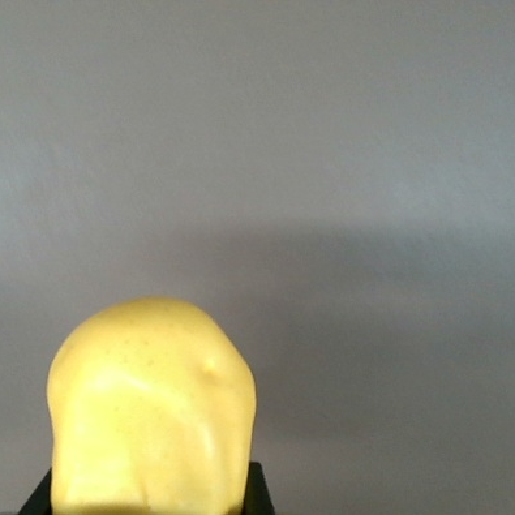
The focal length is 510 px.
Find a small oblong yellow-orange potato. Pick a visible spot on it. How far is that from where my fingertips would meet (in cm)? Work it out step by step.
Where the fingertips would meet: at (155, 509), depth: about 16.4 cm
Small oblong yellow-orange potato: at (153, 391), depth: about 11.3 cm
Ahead = object depth - fingertip depth = 11.3 - 16.4 = -5.1 cm
Right of the fingertips: about 0.3 cm
Down from the fingertips: about -4.6 cm
Straight-line distance = sqrt(ahead^2 + right^2 + down^2) = sqrt((-5.1)^2 + 0.3^2 + (-4.6)^2) = 6.9 cm
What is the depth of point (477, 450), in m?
0.314
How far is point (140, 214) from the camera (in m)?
0.285
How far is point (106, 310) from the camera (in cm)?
12.7
